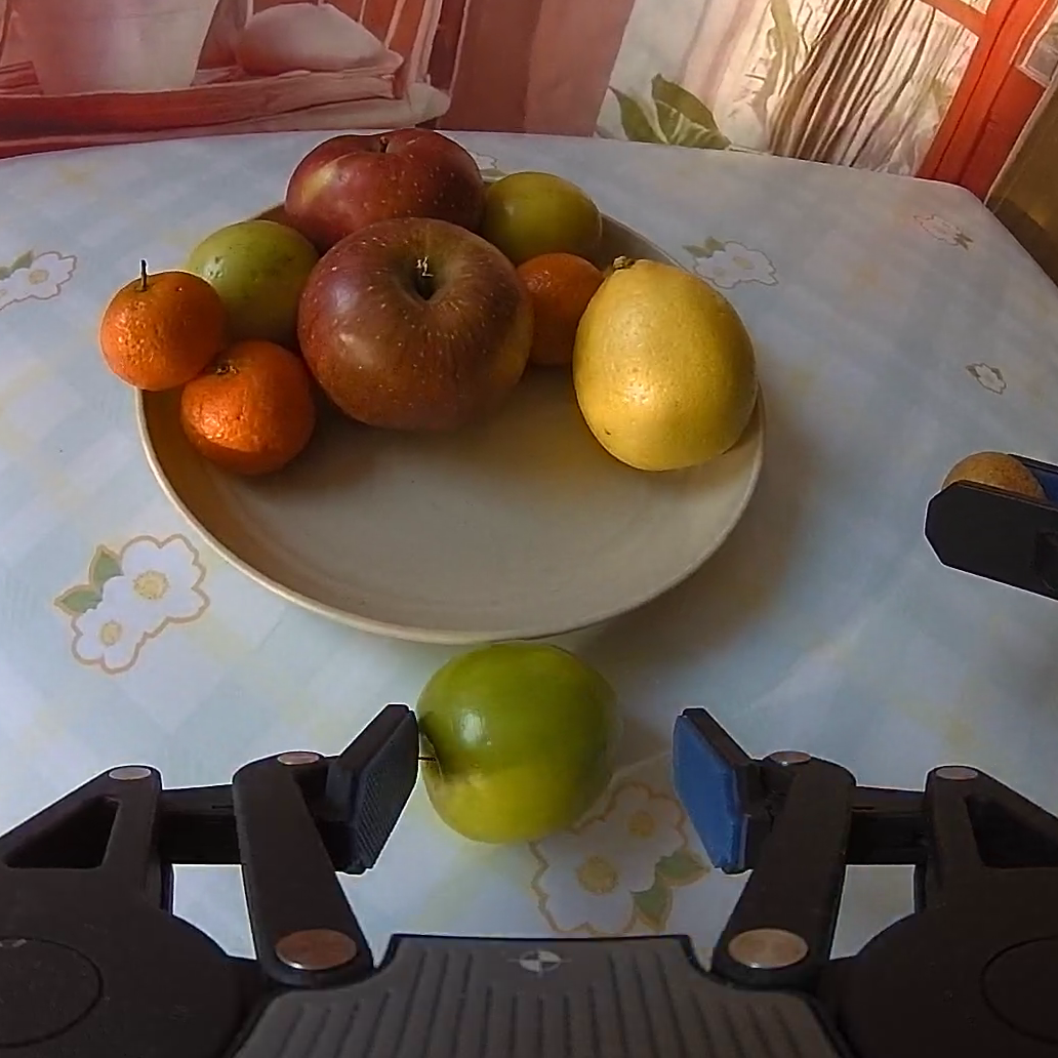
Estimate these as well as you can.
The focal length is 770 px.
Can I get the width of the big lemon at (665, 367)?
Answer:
0.054 metres
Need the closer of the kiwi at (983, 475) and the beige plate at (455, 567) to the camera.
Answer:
the kiwi
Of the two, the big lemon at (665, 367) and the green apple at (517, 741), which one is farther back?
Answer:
the big lemon
